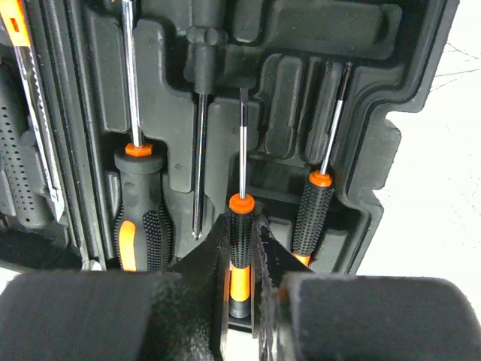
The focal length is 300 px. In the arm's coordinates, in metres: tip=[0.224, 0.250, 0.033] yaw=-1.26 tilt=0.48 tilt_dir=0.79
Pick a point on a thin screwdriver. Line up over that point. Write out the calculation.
Thin screwdriver: pixel (318, 192)
Spot straight below the gripper: (243, 216)
Offset right in the image ≈ 0.036 m
Offset up in the image ≈ 0.020 m
Image right, in the arm's axes = (cos(yaw), sin(yaw)) = (cos(-1.26), sin(-1.26)) = (0.306, -0.952)
Image up, in the arm's axes = (-sin(yaw), cos(yaw)) = (0.952, 0.306)
Move = offset right × image right + offset up × image up = 0.036 × (0.306, -0.952) + 0.020 × (0.952, 0.306) = (0.030, -0.028) m
Goal = tip + move = (0.224, 0.250) + (0.030, -0.028) = (0.254, 0.222) m
Distance to move = √(0.030² + (-0.028)²) = 0.041 m
Lined up before the move (within 0.02 m)? 0.041 ≥ 0.02, so no
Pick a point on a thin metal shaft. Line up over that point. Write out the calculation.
Thin metal shaft: pixel (128, 15)
Spot straight below the gripper: (243, 216)
Offset right in the image ≈ -0.049 m
Offset up in the image ≈ 0.092 m
Image right, in the arm's axes = (cos(yaw), sin(yaw)) = (cos(-1.26), sin(-1.26)) = (0.306, -0.952)
Image up, in the arm's axes = (-sin(yaw), cos(yaw)) = (0.952, 0.306)
Move = offset right × image right + offset up × image up = -0.049 × (0.306, -0.952) + 0.092 × (0.952, 0.306) = (0.073, 0.075) m
Goal = tip + move = (0.224, 0.250) + (0.073, 0.075) = (0.297, 0.325) m
Distance to move = √(0.073² + 0.075²) = 0.105 m
Lined up before the move (within 0.02 m)? 0.105 ≥ 0.02, so no
